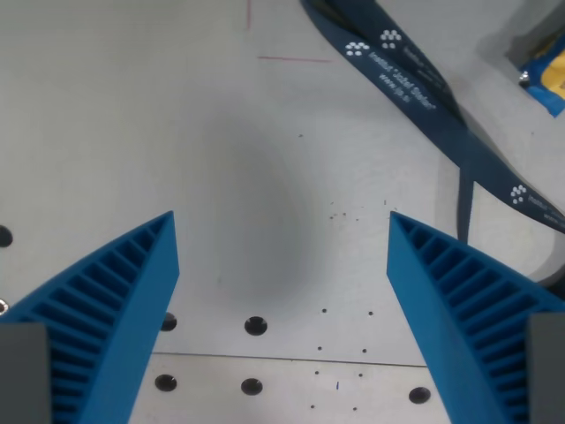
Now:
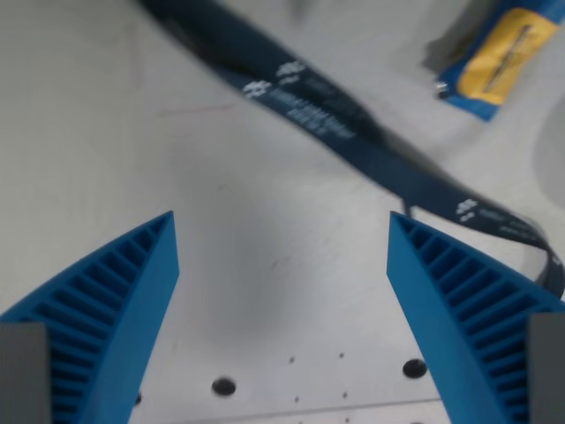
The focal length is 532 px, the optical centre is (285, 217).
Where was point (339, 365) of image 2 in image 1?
[366, 323]
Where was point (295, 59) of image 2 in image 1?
[394, 28]
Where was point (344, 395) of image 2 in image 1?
[364, 350]
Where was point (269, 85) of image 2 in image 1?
[369, 47]
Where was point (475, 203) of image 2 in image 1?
[525, 190]
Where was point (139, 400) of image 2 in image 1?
[171, 325]
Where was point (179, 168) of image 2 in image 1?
[266, 111]
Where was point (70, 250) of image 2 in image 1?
[145, 171]
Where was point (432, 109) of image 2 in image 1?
[506, 96]
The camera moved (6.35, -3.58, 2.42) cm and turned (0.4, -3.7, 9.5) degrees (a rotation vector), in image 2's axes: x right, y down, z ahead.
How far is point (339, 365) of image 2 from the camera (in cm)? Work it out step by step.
In image 1: (366, 323)
Lens distortion: small
Corrected for the turn = (366, 323) rotated by (-0.4, 3.7, -9.5) degrees = (419, 310)
Shift in x = 419 - 339 = 80 px
Pixels from centre = 419 - 285 = 134 px
Depth = (focal length * move right - pixels from centre * move ahead) / shift = (532 * 6.35 - 134 * 2.42) / 80 = (3378.2 - 324.28) / 80 = 3053.92 / 80 = 38.2 cm
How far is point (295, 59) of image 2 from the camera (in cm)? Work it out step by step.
In image 1: (394, 28)
Lens distortion: small
Corrected for the turn = (394, 28) rotated by (-0.4, 3.7, -9.5) degrees = (397, 11)
Shift in x = 397 - 295 = 102 px
Pixels from centre = 397 - 285 = 112 px
Depth = (focal length * move right - pixels from centre * move ahead) / shift = (532 * 6.35 - 112 * 2.42) / 102 = (3378.2 - 271.04) / 102 = 3107.16 / 102 = 30.5 cm
